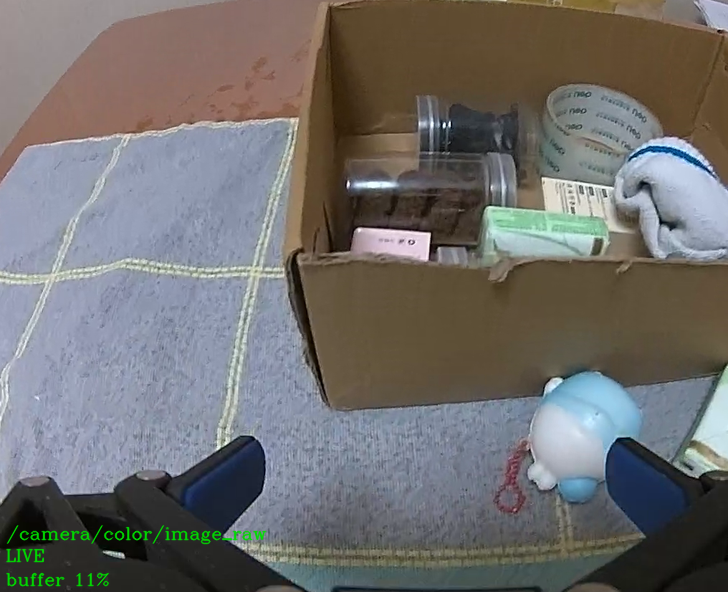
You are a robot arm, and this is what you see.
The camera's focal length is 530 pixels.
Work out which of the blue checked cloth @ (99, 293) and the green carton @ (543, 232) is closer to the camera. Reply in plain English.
The green carton is nearer.

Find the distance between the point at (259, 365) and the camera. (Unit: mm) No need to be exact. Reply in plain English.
Maybe 264 millimeters.

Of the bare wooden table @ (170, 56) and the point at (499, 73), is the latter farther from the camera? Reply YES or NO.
NO

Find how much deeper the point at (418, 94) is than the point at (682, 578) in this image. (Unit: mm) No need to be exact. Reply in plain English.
The point at (418, 94) is farther by 293 millimeters.

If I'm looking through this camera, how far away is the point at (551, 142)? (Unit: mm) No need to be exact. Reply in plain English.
Somewhere near 313 millimeters.

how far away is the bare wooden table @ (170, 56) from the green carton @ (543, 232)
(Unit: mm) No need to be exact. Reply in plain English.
Roughly 442 millimeters.

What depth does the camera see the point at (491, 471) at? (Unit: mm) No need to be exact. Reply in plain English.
The depth is 224 millimeters.

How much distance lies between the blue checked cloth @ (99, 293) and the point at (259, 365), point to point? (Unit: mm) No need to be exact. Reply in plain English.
119 millimeters or so.

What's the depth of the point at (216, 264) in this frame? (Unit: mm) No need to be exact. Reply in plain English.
Estimated at 307 millimeters.

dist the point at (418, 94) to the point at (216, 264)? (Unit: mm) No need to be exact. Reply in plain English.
Around 174 millimeters, point to point.

